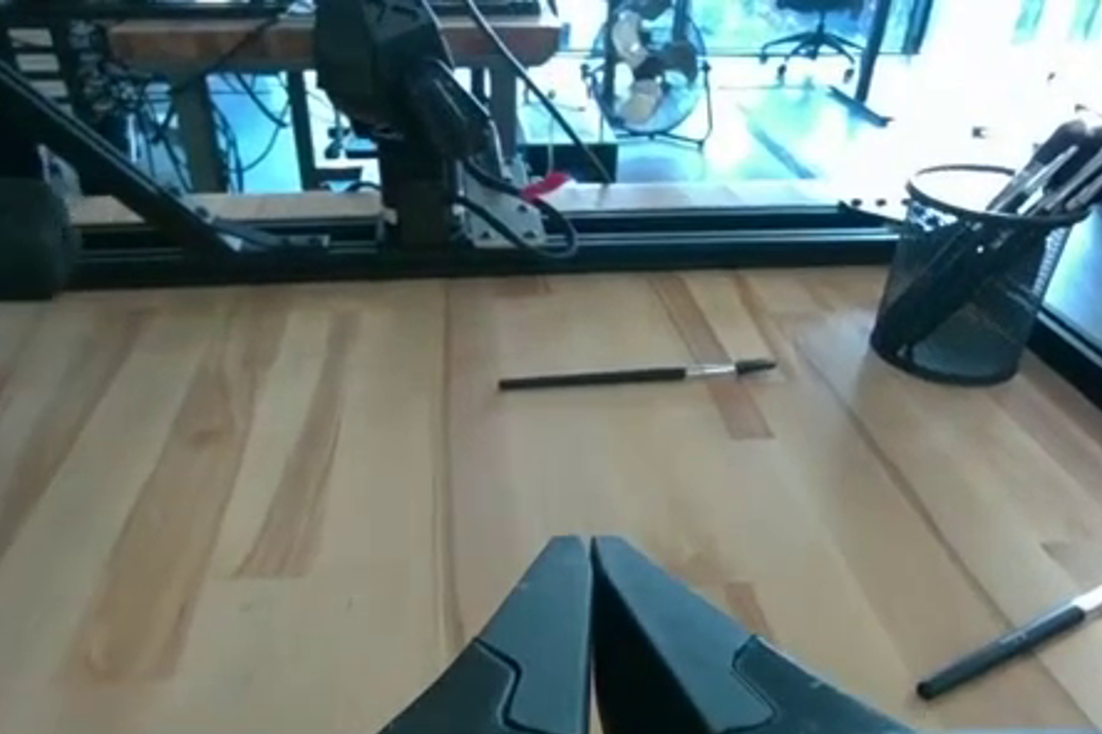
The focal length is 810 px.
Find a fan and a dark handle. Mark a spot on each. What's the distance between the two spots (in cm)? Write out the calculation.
Fan: pixel (646, 83), depth: about 344.4 cm
Dark handle: pixel (1016, 643), depth: about 30.0 cm
Gap in the image plane: about 163.9 cm
Depth gap = 344.4 - 30.0 = 314.4 cm
Total distance = sqrt(gap in the image plane^2 + depth gap^2) = sqrt(163.9^2 + 314.4^2) = 354.6 cm
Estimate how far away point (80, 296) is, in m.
0.544
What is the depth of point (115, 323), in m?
0.511
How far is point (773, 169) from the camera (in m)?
3.109
